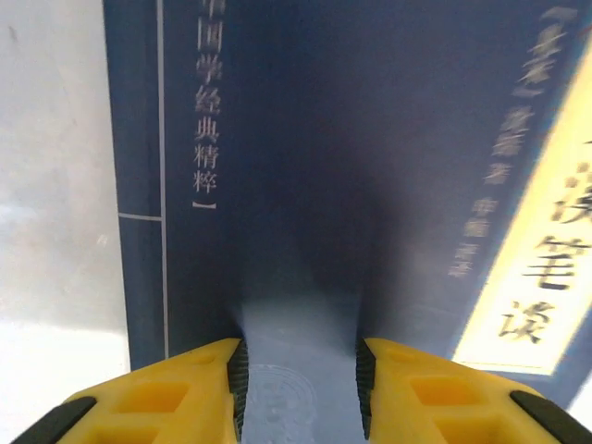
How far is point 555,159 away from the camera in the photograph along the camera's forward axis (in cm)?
7.9

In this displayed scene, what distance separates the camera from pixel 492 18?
0.224 ft

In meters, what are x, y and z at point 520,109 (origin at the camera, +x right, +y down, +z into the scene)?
(0.047, -0.023, 0.075)

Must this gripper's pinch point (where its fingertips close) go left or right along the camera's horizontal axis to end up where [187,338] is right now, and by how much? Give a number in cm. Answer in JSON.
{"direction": "left", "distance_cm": 3.1}

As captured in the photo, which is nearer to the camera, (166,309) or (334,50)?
(334,50)

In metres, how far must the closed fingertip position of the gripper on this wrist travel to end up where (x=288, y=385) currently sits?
0.019

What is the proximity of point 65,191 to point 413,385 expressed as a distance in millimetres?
82

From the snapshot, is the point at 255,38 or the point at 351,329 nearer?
the point at 255,38

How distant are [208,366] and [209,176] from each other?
0.040 meters

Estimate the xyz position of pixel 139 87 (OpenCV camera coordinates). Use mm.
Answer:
(-30, -26, 70)

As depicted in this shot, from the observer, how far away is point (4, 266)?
0.280ft

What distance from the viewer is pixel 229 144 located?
75 mm

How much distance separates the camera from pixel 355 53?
0.226 ft

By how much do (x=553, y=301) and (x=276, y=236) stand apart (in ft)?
0.252

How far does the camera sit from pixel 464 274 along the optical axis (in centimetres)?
9.2

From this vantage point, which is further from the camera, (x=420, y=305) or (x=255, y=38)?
(x=420, y=305)

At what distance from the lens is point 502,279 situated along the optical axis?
0.305 feet

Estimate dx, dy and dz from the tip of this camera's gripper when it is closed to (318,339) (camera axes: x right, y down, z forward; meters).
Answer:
(0.004, -0.002, 0.006)

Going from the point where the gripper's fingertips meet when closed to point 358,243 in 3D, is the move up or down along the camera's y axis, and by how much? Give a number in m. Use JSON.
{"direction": "up", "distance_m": 0.029}

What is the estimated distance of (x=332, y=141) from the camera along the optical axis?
75mm

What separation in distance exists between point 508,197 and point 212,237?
0.069 metres

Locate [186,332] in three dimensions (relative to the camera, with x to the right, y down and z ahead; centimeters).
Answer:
(-2.9, 3.0, 9.6)

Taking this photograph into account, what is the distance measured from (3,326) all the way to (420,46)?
0.119 metres

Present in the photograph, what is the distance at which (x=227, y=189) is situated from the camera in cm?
7.8

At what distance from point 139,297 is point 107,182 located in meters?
0.031
